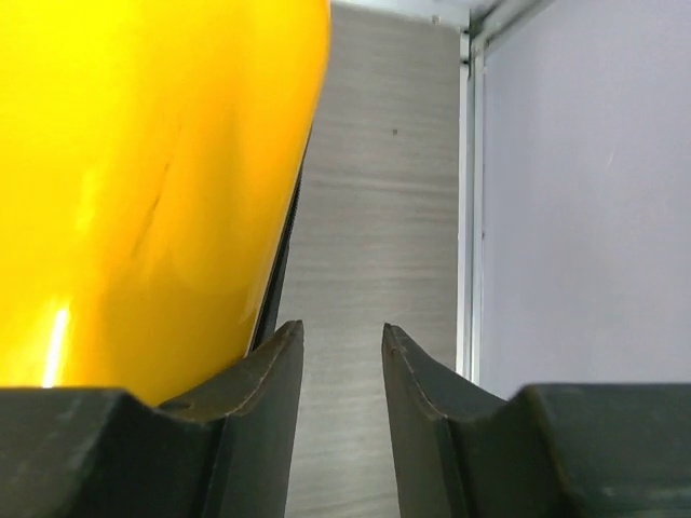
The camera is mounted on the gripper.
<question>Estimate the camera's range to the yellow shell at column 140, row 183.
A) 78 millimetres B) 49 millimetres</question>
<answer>A) 78 millimetres</answer>
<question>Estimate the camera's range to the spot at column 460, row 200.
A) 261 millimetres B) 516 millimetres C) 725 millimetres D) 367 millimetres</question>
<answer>D) 367 millimetres</answer>
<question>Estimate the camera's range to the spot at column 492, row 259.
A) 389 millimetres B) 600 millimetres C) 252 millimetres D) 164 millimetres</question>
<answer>A) 389 millimetres</answer>
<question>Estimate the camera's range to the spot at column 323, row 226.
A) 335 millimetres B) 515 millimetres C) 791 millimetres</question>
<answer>A) 335 millimetres</answer>
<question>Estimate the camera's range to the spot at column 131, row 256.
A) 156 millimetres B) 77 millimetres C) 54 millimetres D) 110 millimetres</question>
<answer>B) 77 millimetres</answer>
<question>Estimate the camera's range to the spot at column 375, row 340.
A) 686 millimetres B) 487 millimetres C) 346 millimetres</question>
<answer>C) 346 millimetres</answer>
